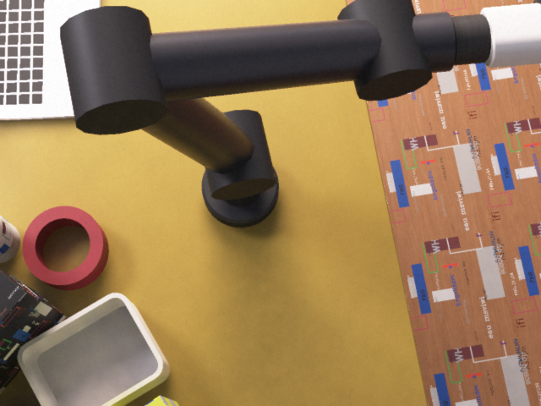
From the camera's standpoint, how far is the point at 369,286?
52.94 inches

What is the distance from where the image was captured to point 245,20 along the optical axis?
4.734ft

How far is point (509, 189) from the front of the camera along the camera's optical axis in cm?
212.8

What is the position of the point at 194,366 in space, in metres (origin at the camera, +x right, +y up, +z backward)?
(-0.105, -0.227, -1.318)

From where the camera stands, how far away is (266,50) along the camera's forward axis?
919 millimetres

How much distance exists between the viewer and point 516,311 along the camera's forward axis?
6.766 feet

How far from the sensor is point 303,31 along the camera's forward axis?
3.114 feet

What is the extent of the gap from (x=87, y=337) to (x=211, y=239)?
0.221 m

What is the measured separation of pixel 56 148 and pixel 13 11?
224 millimetres

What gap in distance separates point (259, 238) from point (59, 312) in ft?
0.976

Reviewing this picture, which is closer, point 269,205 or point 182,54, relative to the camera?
point 182,54

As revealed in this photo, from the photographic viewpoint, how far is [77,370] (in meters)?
1.314

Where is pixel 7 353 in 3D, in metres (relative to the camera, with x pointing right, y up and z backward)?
(-0.336, -0.193, -1.212)

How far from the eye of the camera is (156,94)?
0.844 meters

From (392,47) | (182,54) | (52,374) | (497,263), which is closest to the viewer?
(182,54)

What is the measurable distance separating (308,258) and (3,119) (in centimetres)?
49.1

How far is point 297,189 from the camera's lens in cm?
137.9

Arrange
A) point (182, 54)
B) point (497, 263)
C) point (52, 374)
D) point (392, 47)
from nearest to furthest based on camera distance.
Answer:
1. point (182, 54)
2. point (392, 47)
3. point (52, 374)
4. point (497, 263)

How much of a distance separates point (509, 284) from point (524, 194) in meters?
0.209

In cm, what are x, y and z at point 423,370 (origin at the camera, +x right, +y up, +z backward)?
(32.7, -35.9, -203.2)

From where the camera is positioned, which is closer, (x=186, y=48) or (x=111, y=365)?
(x=186, y=48)

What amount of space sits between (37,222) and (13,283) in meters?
0.212
